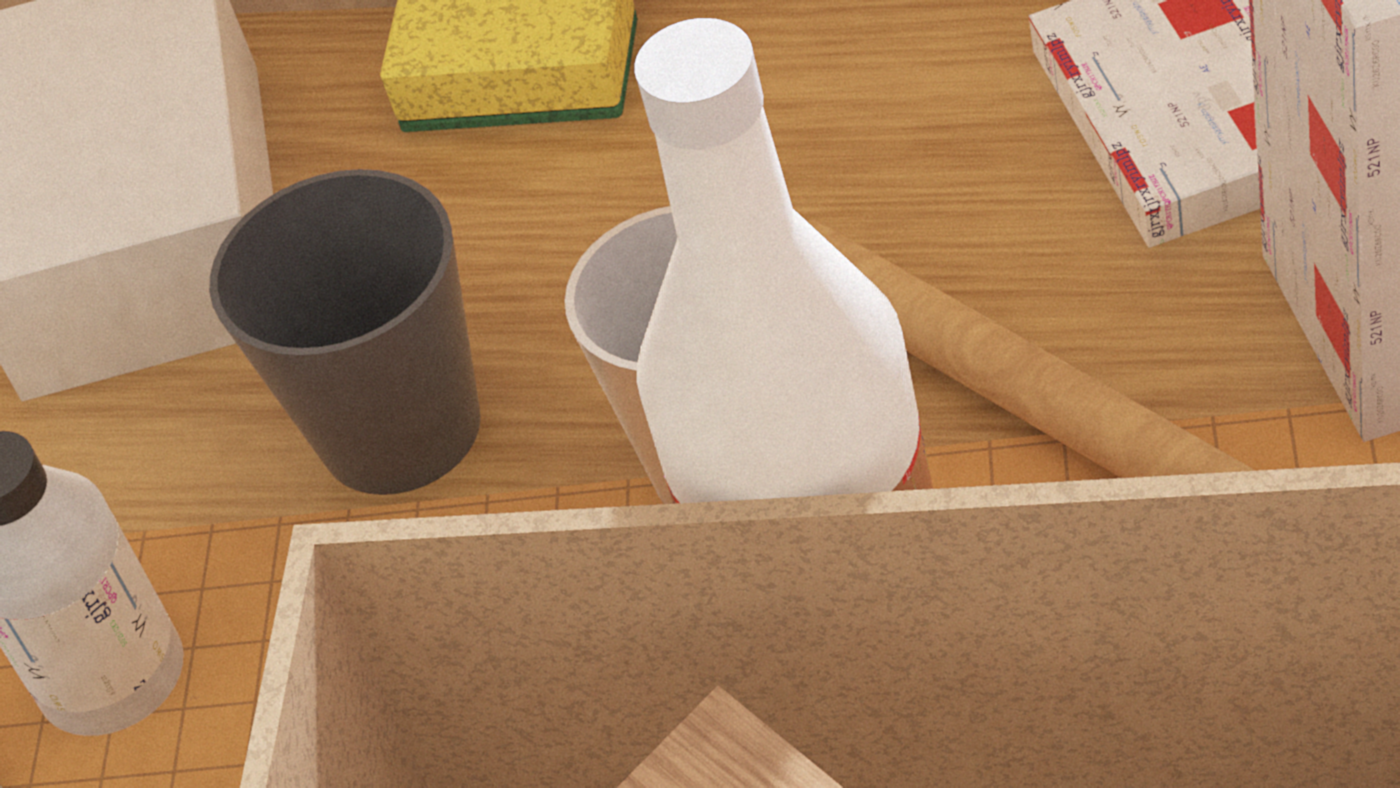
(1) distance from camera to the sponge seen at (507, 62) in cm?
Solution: Looks like 114.9 centimetres.
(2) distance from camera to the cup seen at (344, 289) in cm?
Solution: Looks like 106.6 centimetres.
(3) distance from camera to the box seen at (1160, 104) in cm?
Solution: Looks like 108.5 centimetres.
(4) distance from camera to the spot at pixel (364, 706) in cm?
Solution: Looks like 86.0 centimetres.
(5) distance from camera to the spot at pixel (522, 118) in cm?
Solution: Looks like 117.0 centimetres.
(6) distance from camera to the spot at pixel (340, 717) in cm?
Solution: Looks like 83.7 centimetres.
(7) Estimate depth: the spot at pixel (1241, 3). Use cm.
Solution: Estimated at 111.2 centimetres.
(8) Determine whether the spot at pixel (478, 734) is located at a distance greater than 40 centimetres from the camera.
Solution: Yes
